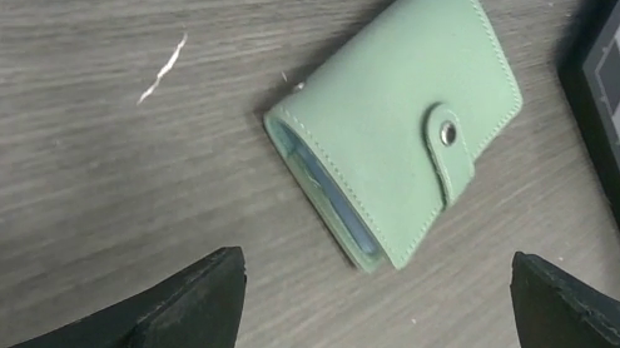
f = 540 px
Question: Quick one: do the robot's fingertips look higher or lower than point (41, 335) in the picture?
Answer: higher

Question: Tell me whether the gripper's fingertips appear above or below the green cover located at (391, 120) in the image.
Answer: below

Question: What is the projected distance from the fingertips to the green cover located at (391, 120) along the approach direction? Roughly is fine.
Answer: 0.07 m

